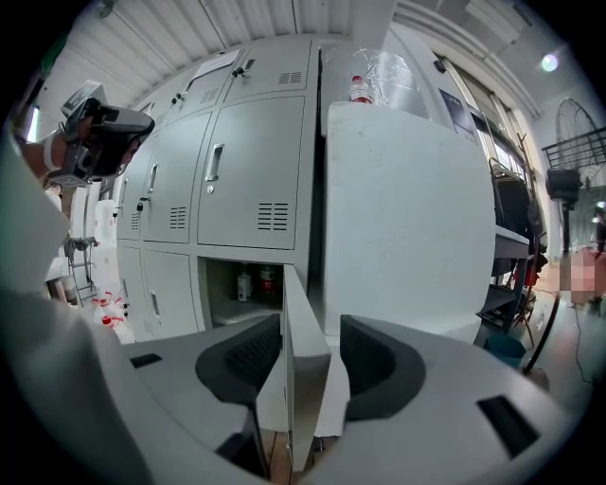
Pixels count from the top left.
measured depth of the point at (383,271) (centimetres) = 24.4
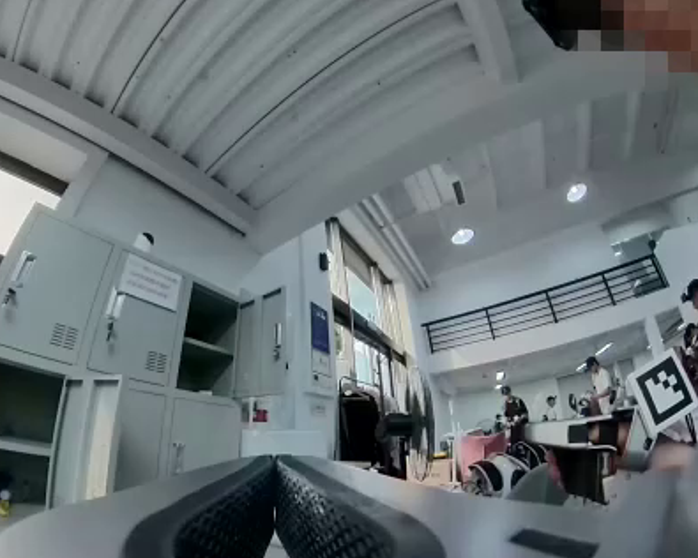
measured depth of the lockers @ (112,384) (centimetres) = 39.1
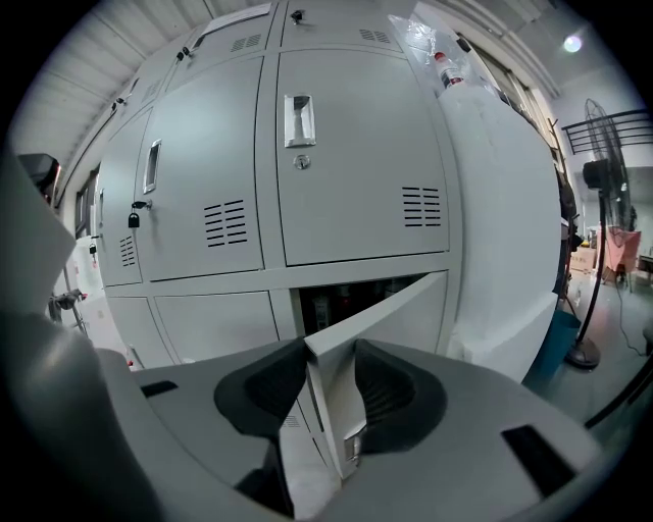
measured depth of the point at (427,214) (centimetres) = 20.9
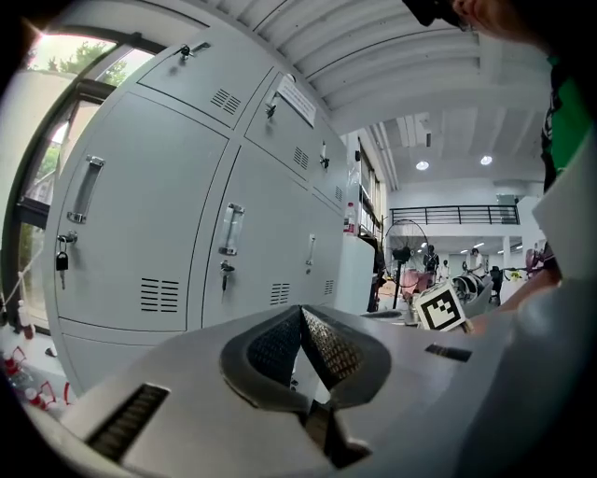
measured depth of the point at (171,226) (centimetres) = 19.9
